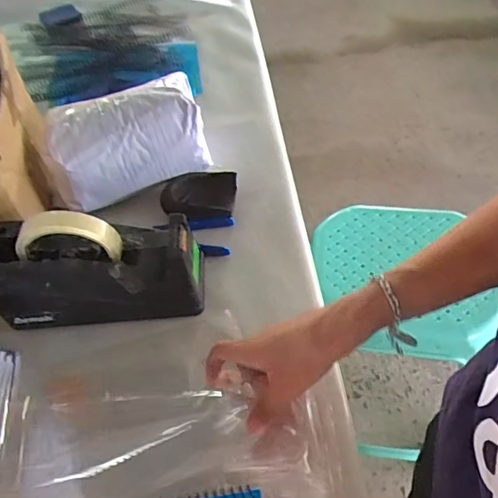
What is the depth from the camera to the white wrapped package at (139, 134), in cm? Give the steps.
Edge pixels: (48, 168), (203, 123)
Actual size parallel to the image plane ≈ 19.7 cm
Size in pixels = sqrt((203 - 48)^2 + (168 - 123)^2) = 161 px
Focal length ≈ 500 px
Depth = focal length * actual size / size in pixels = 500 * 19.7 / 161 = 61.2 cm
